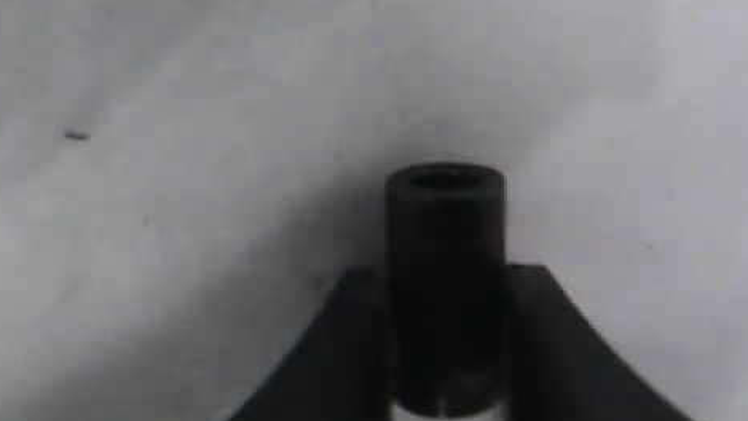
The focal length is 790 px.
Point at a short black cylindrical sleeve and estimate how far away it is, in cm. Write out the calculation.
Pixel: (445, 227)
Edge pixels: (444, 163), (448, 418)
Size in pixels = √((448 − 444)² + (418 − 163)²) = 255 px
True size ≈ 3.6 cm
Depth = focal length × true size ÷ size in pixels = 790 × 3.6 ÷ 255 = 11.2 cm
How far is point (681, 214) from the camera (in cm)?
16.2
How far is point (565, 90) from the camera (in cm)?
14.2
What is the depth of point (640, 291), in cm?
15.9
